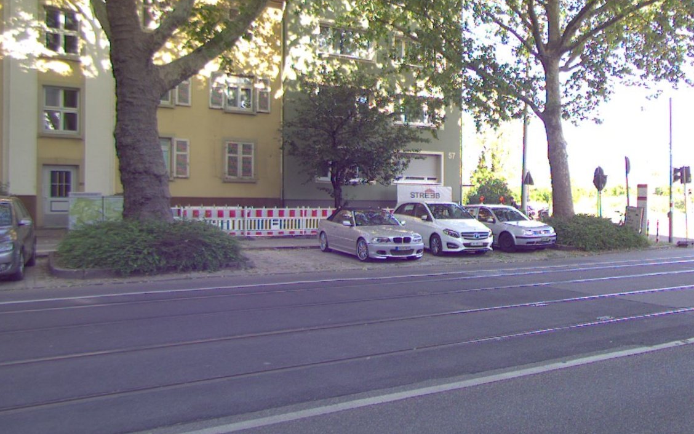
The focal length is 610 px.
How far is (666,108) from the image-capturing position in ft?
74.0

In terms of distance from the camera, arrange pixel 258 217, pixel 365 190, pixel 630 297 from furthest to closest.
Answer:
1. pixel 365 190
2. pixel 258 217
3. pixel 630 297

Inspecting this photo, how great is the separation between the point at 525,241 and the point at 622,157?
561 centimetres

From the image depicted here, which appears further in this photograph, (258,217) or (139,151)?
(258,217)

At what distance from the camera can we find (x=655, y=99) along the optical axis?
93.2ft

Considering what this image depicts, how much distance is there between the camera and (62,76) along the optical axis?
979 inches

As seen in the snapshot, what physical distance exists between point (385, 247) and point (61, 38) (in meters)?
19.4

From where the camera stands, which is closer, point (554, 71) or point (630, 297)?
point (630, 297)

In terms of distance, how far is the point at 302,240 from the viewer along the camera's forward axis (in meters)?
19.8

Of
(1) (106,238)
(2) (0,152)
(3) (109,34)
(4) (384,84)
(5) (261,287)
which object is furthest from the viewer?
(4) (384,84)

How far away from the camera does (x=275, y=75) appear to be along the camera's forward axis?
28500 mm

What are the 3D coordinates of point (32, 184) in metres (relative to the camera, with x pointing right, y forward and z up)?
(-11.61, 24.62, 1.21)

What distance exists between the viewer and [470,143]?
63.3m

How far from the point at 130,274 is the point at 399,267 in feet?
18.1

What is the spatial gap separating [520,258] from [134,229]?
9.20m

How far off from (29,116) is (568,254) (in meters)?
20.2

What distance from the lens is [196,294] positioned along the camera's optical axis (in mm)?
9342

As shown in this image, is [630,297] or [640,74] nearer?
[630,297]

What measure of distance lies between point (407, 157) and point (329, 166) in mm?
7833

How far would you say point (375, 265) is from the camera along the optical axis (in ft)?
45.9

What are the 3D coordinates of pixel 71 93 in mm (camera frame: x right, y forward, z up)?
(-11398, 27169, 5002)

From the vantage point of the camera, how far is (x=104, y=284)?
10.9 meters

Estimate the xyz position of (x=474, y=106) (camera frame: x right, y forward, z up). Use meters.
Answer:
(5.09, 23.52, 4.21)
